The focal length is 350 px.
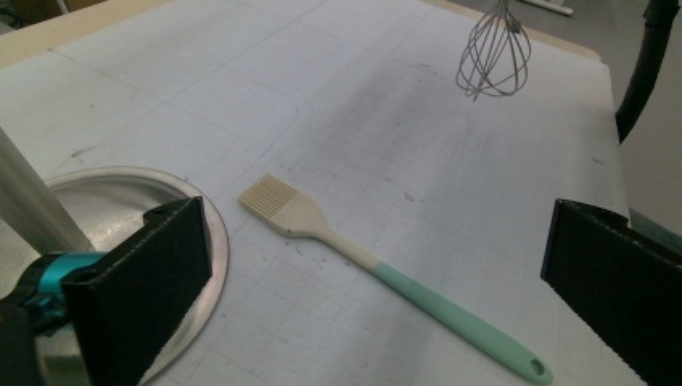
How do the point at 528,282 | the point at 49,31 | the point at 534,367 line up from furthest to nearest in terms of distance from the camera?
the point at 49,31 > the point at 528,282 > the point at 534,367

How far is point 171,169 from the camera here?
239mm

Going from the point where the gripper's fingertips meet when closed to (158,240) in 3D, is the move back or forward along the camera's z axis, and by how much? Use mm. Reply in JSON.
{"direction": "back", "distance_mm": 41}

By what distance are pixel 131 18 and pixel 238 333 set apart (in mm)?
362

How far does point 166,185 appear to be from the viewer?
22.7 cm

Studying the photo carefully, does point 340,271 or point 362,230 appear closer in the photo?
point 340,271

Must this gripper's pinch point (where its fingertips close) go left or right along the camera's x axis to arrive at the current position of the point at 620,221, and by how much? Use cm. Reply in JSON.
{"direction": "right", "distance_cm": 4.3}

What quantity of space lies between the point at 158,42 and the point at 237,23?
3.59 inches

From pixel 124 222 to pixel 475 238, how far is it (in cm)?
22.2

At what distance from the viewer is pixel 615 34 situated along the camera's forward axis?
7.950 feet

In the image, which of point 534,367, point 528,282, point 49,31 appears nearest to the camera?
point 534,367

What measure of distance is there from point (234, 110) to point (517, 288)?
24.9 cm

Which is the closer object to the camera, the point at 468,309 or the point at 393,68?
the point at 468,309

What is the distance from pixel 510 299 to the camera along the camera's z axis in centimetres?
21.1

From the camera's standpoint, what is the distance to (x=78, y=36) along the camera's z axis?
0.334 metres

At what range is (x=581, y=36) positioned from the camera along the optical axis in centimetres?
231.7

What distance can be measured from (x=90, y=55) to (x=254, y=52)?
5.77 inches

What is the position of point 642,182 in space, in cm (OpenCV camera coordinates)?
(120.0, -3.5, 137.1)

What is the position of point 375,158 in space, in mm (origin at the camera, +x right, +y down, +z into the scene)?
(28, -26, 277)

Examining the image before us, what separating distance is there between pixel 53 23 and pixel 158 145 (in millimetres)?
246

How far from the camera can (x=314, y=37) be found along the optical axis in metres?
0.396

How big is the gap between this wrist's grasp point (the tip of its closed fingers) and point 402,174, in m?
0.162

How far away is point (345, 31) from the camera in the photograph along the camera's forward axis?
41.7 centimetres

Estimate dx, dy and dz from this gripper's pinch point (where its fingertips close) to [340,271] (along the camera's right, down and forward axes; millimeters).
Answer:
(-11, 41, 95)

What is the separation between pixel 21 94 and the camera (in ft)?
0.876

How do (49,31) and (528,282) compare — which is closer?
(528,282)

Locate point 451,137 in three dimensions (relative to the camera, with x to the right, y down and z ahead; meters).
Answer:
(0.099, -0.048, 0.309)
